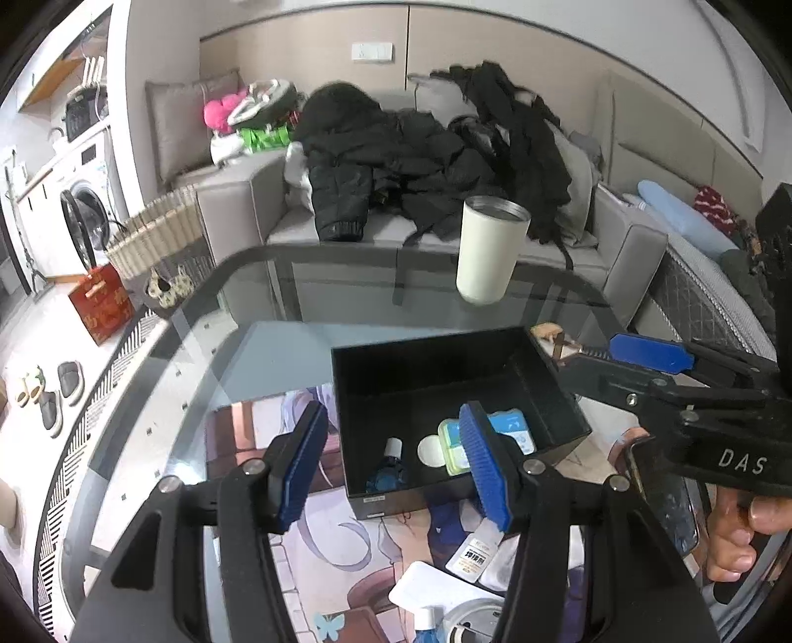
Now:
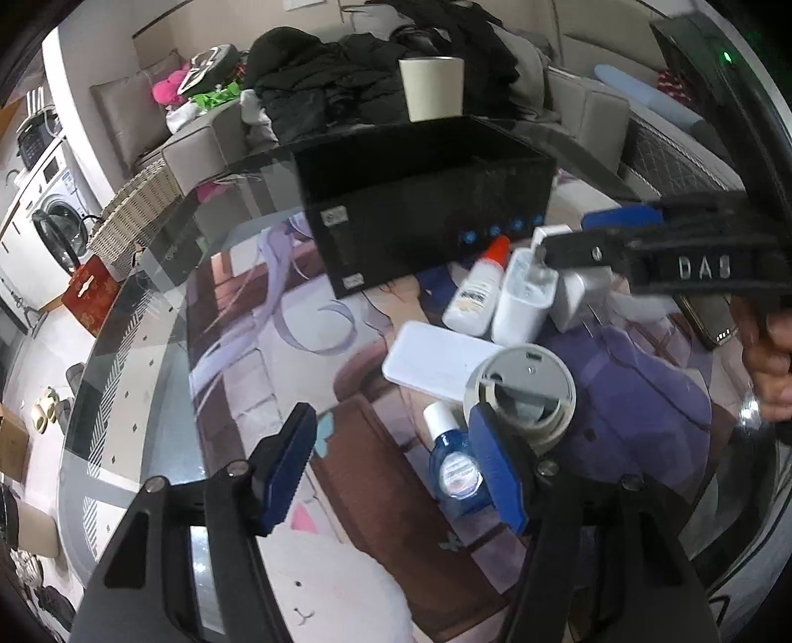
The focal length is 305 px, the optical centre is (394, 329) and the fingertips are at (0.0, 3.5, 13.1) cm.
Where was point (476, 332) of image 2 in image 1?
[470, 580]
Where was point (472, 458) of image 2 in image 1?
out of view
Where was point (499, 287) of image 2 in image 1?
[494, 555]
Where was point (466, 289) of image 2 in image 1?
[472, 549]
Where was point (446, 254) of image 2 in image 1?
[460, 493]
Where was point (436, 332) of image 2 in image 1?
[438, 574]
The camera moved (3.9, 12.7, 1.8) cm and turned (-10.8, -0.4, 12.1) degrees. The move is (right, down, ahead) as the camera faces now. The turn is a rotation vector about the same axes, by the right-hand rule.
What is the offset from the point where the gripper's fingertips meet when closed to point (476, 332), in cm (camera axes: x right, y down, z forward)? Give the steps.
In image 1: (470, 580)
Lens distortion: too large to triangulate
Depth ~ 16.6 cm
Right of the camera = (x - centre x) * depth / focal length = (476 - 394) * 16.6 / 305 = 4.5 cm
Down from the camera = (y - centre y) * depth / focal length = (332 - 329) * 16.6 / 305 = 0.2 cm
Offset = (right, down, depth) - fingertips = (4.5, 0.2, 16.6) - (0.0, 3.5, 13.1) = (4.5, -3.3, 3.5) cm
Would the fingertips close on that exact spot? no
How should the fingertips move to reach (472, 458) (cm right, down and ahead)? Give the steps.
In image 1: out of view, so can't triangulate
Depth ~ 11.2 cm
Right of the camera ~ 3.1 cm
Down from the camera ~ 5.2 cm
Offset = (right, down, depth) - fingertips = (3.1, 5.2, 11.2) - (0.0, 3.5, 13.1) = (3.1, 1.7, -1.9) cm
Would the fingertips close on that exact spot? maybe
